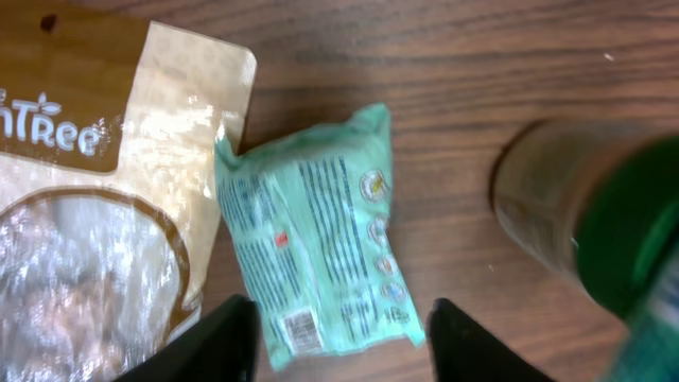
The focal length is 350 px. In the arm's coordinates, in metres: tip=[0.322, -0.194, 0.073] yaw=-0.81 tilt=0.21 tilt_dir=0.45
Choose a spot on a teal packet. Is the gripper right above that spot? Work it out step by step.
Teal packet: pixel (305, 189)
Where the gripper would land: (331, 241)
Offset right in the image ≈ -0.010 m
Offset up in the image ≈ 0.024 m
Image right, in the arm's axes = (cos(yaw), sin(yaw)) = (cos(-0.81), sin(-0.81)) = (0.689, -0.724)
Image up, in the arm's axes = (-sin(yaw), cos(yaw)) = (0.724, 0.689)
Move = offset right × image right + offset up × image up = -0.010 × (0.689, -0.724) + 0.024 × (0.724, 0.689) = (0.010, 0.024) m
New position = tip + move = (0.322, -0.194) + (0.010, 0.024) = (0.332, -0.170) m
Length of the move = √(0.010² + 0.024²) = 0.026 m
Lined up (within 0.02 m)? 0.026 ≥ 0.02, so no
